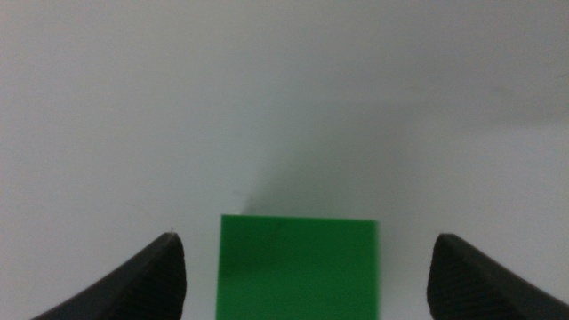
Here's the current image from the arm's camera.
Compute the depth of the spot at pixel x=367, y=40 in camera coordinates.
about 18.2 centimeters
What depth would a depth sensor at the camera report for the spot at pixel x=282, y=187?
about 17.3 centimeters
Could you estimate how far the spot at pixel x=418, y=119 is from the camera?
about 17.9 centimeters
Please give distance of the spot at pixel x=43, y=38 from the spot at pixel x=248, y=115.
about 9.5 centimeters
